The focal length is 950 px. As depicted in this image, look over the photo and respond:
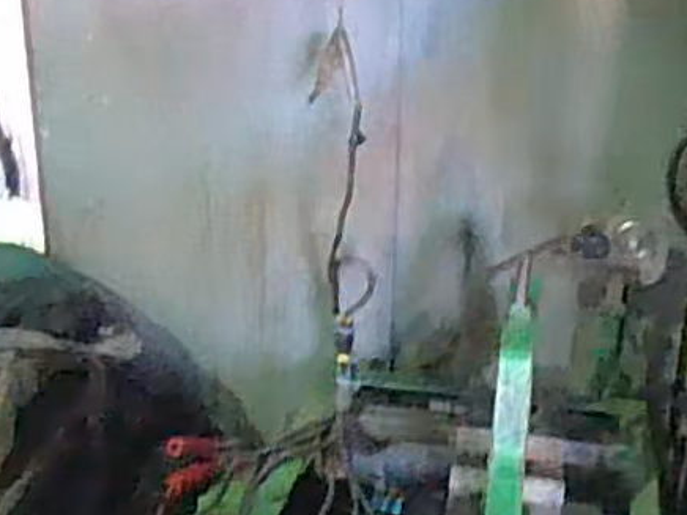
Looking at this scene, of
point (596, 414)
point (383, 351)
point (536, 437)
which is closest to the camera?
point (536, 437)

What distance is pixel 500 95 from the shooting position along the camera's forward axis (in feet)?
4.55

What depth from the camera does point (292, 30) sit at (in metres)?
1.34

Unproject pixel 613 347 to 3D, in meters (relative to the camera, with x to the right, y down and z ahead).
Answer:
(0.391, 0.130, 1.373)

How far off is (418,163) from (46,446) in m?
0.65

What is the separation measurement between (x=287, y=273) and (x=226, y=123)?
9.93 inches

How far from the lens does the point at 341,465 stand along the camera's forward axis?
131.1cm

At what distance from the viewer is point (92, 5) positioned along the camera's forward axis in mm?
1368

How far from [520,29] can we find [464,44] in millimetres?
83

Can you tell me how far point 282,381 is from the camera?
153.5 cm

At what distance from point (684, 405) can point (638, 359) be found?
0.13 meters

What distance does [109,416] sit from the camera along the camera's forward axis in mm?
1329

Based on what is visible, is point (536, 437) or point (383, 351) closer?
point (536, 437)

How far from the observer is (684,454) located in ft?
4.97

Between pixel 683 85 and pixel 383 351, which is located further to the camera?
pixel 383 351

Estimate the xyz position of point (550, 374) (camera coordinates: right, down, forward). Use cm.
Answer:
(29.3, 16.5, 134.8)

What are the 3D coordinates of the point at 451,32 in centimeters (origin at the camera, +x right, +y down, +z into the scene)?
(15.5, -32.3, 135.6)

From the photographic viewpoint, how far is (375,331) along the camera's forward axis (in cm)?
148.3

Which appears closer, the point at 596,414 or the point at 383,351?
the point at 596,414

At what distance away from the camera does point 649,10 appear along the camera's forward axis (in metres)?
1.30

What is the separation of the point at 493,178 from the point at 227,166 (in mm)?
404

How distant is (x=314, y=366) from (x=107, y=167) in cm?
44.6

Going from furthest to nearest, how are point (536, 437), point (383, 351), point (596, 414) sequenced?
point (383, 351) > point (596, 414) > point (536, 437)
